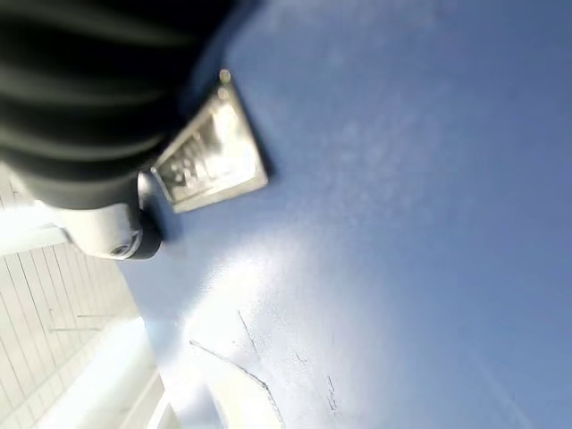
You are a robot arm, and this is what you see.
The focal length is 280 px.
> How far back from the lens is the spot at pixel (253, 412)? Round it.
6 inches
> How far back from the lens is the spot at pixel (340, 223)? Round it.
3 inches
> How far back from the lens is the spot at pixel (255, 354)? Round it.
3 inches
